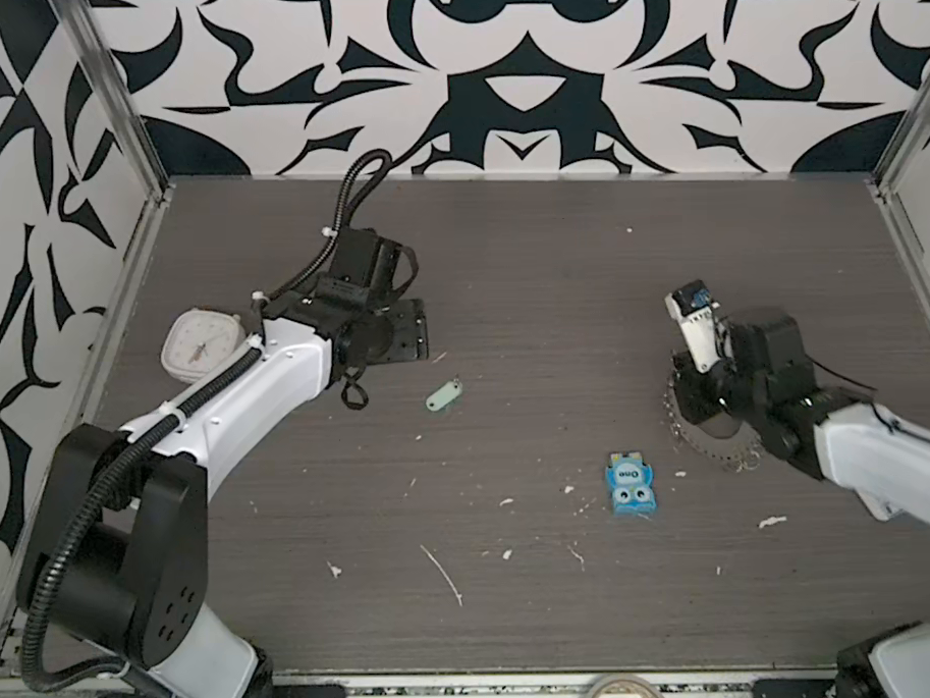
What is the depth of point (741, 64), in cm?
112.9
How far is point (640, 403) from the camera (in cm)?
96.7
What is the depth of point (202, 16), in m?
1.05
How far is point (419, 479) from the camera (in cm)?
92.1
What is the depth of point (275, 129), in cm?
119.7
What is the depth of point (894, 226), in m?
1.23
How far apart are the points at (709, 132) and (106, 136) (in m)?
0.92
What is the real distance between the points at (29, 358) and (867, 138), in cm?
123.6
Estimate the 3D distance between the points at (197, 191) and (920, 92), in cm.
112.0
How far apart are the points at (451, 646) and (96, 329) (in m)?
0.67
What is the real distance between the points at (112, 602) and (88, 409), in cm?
66.9
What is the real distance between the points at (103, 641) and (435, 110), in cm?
86.1
